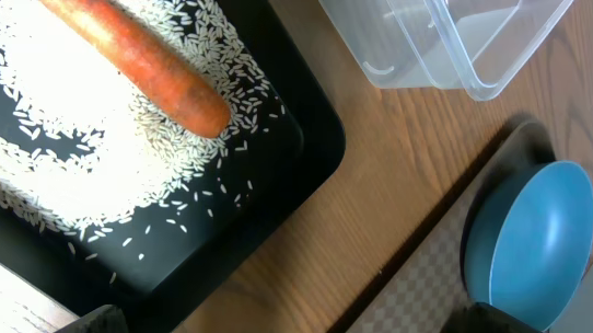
**To line up with the gripper, should the black tray located at column 162, row 286 travel right or left across the picture?**
right

**right or left: where does the pale blue bowl located at column 531, row 233 have to go to get to the black tray located at column 162, row 286?**
left

**With the pale blue bowl located at column 531, row 233 as the goal, is the required motion of the carrot to the left or to the right in the image?**
right

**Does a forward translation of 6.2 cm leave the gripper's fingertips short of the point level with the black tray located at column 162, row 286?**
yes

